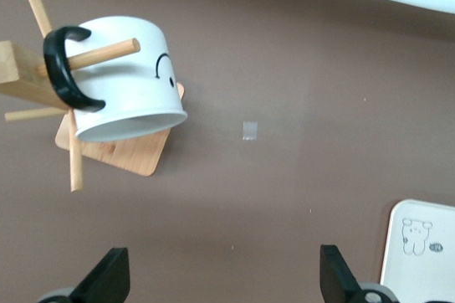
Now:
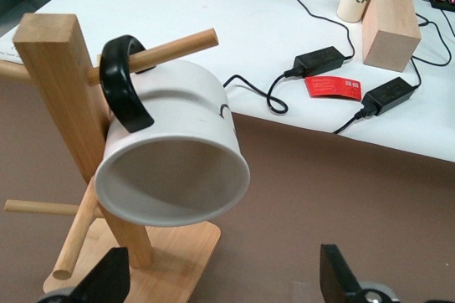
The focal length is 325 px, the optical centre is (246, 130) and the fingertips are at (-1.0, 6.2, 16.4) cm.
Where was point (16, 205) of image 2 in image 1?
[13, 117]
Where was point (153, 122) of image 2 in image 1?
[105, 104]
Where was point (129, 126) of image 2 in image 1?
[86, 110]
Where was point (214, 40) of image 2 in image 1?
[136, 49]
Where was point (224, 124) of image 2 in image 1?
[160, 82]
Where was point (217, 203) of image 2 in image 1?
[170, 122]
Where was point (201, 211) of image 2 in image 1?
[158, 123]
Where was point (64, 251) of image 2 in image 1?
[73, 176]
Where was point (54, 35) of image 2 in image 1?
[5, 73]
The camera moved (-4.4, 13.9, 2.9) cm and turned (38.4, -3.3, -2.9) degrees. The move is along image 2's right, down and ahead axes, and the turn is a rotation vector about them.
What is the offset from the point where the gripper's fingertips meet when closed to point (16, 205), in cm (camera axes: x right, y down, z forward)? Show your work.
Same point in image 1: (13, 117)
Lens distortion: small
Corrected for the turn = (13, 117) rotated by (-38.4, 3.3, 2.9) degrees = (-10, 346)
Disparity in y = 346 - 205 = 141 px
Pixels from centre = 346 - 130 = 216 px
Depth = (focal length × move down - pixels from centre × move ahead) / disparity = (325 × 13.9 - 216 × 2.9) / 141 = (4517.5 - 626.4) / 141 = 3891.1 / 141 = 27.6 cm
Right of the camera ≈ -19.8 cm
Down from the camera ≈ 6.4 cm
From the fingertips = (right, down, depth) - fingertips = (-19.8, 6.4, 27.6) - (-1.0, 6.2, 16.4) = (-18.8, 0.2, 11.2) cm
If I closed now, would that point be between the fingertips? no
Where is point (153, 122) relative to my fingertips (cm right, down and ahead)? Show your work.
Same point in image 1: (105, 104)
Lens distortion: small
Corrected for the turn = (105, 104) rotated by (-38.4, 3.3, 2.9) degrees = (99, 336)
Disparity in y = 336 - 122 = 214 px
Pixels from centre = 336 - 130 = 206 px
Depth = (focal length × move down - pixels from centre × move ahead) / disparity = (325 × 13.9 - 206 × 2.9) / 214 = (4517.5 - 597.4) / 214 = 3920.1 / 214 = 18.3 cm
Right of the camera = (x - centre x) × depth / focal length = (153 - 246) × 18.3 / 325 = -5.2 cm
Down from the camera = (y - centre y) × depth / focal length = (122 - 130) × 18.3 / 325 = -0.5 cm
From the fingertips = (right, down, depth) - fingertips = (-5.2, -0.5, 18.3) - (-1.0, 6.2, 16.4) = (-4.2, -6.7, 1.9) cm
If I closed now, would that point be between the fingertips? no
